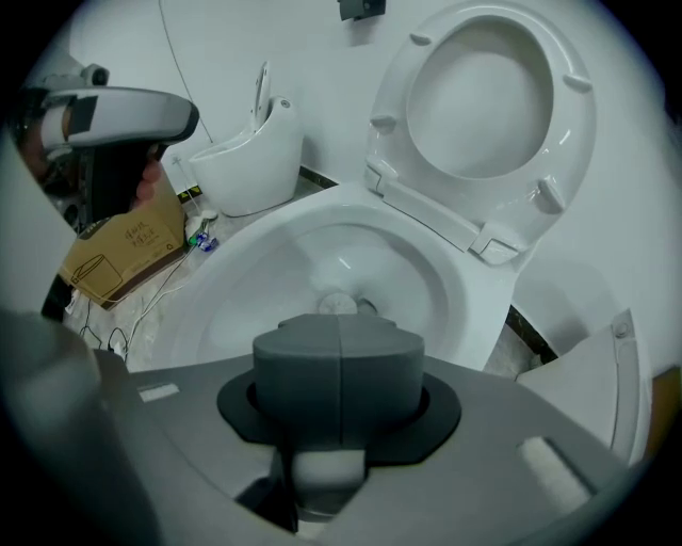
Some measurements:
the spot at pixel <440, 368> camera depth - 7 centimetres
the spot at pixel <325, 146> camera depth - 86 centimetres
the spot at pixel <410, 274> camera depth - 33 centimetres
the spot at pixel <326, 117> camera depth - 72 centimetres
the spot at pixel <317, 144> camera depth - 90 centimetres
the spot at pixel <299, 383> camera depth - 5 centimetres
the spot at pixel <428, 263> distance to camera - 26 centimetres
